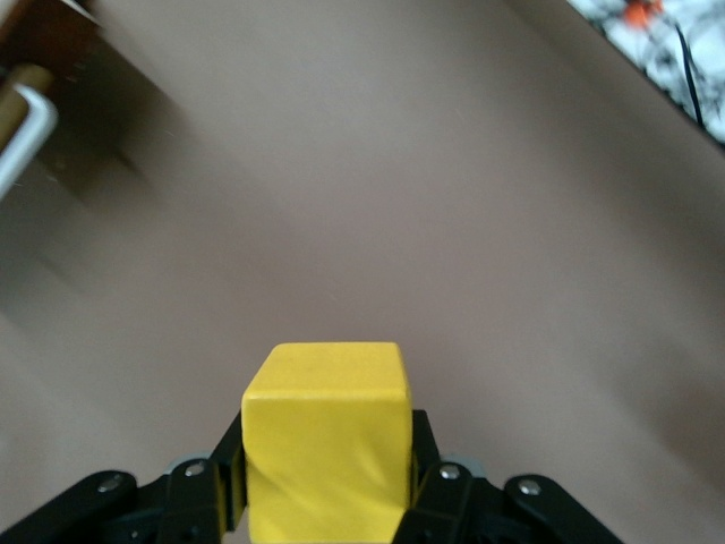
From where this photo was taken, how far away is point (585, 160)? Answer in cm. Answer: Roughly 47.4 cm.
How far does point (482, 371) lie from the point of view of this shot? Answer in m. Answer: I'd estimate 0.508 m.
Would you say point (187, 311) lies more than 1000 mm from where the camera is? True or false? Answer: False.
